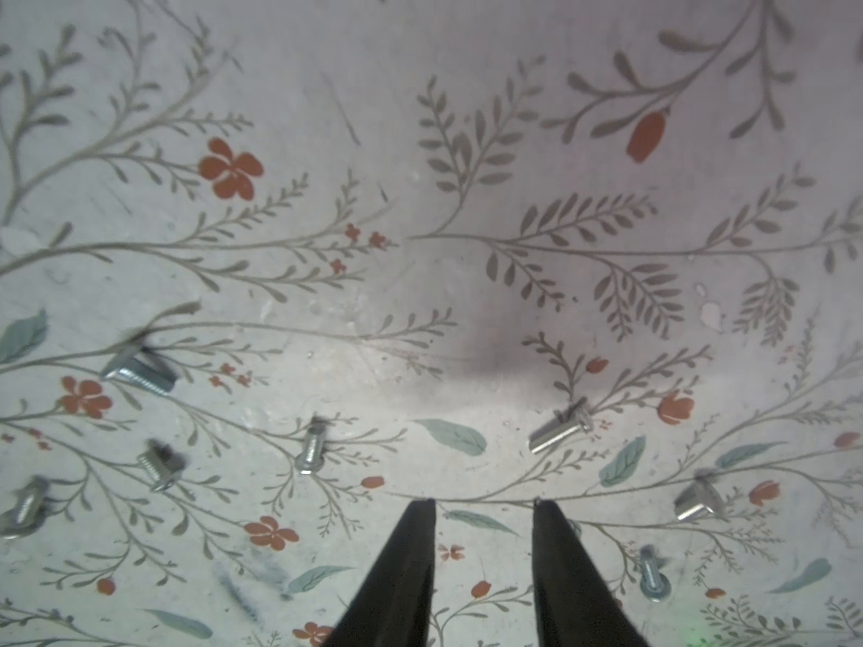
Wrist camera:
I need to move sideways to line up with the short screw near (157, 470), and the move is 10.8 cm to the left.
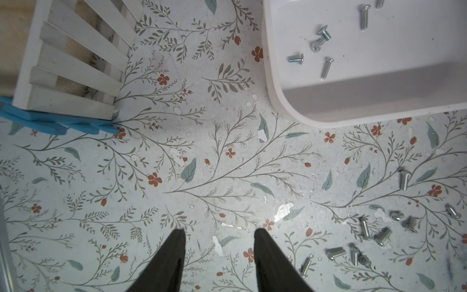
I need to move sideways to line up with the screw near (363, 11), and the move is 16.4 cm to the right.
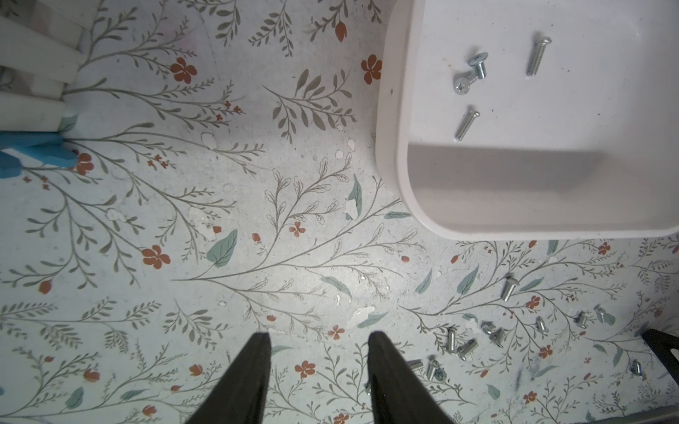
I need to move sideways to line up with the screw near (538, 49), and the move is 15.8 cm to the right.
